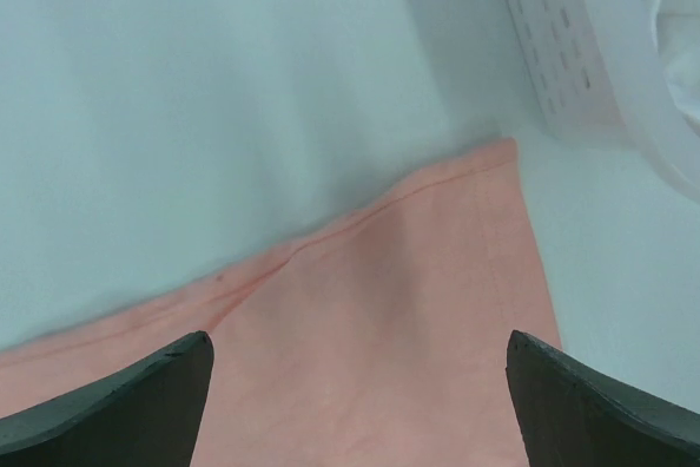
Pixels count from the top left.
Compute the distance between the fingertips and the pink cloth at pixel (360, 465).
About 102 mm
